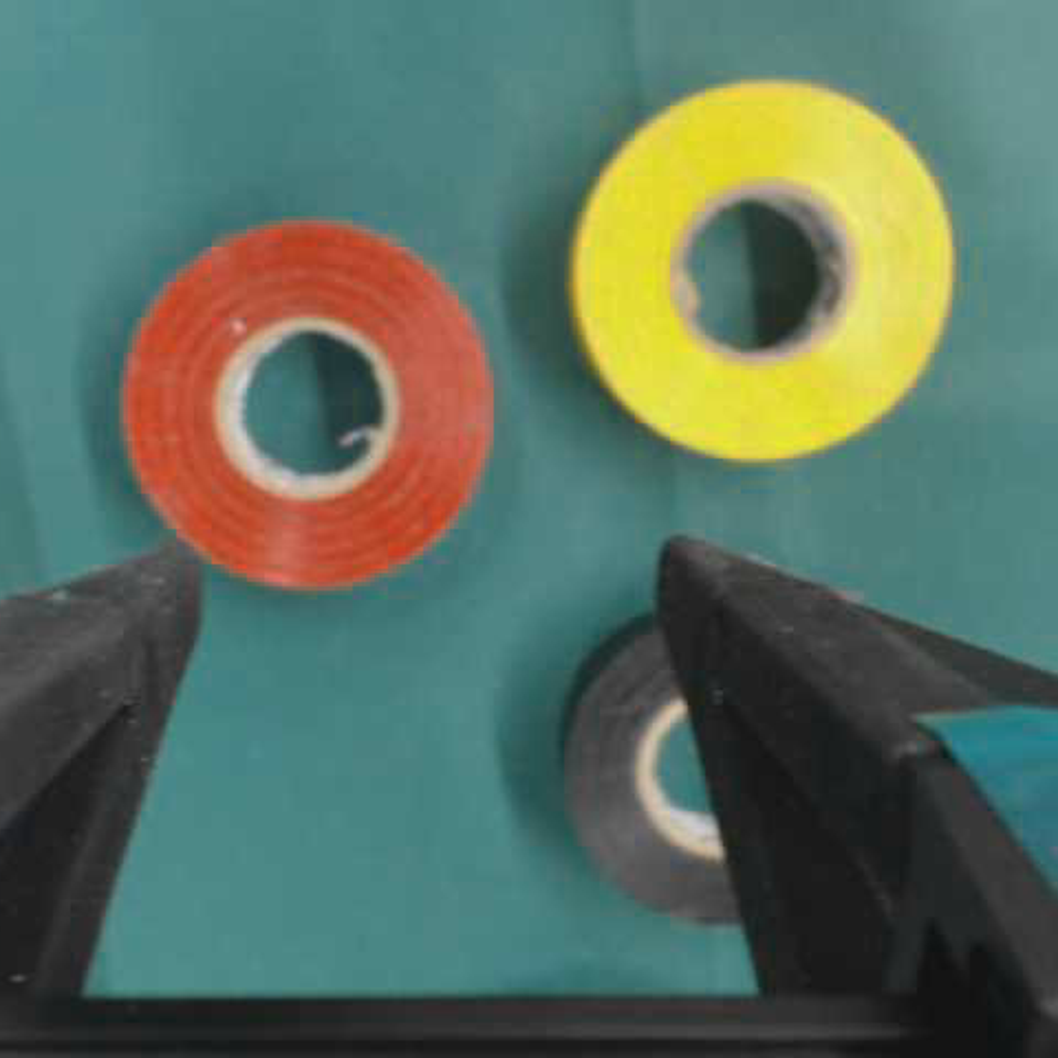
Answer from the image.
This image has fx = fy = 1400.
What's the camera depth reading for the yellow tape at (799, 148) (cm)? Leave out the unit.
27.9
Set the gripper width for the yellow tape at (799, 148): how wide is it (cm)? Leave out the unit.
7.6
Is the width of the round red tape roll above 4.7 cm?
Yes.
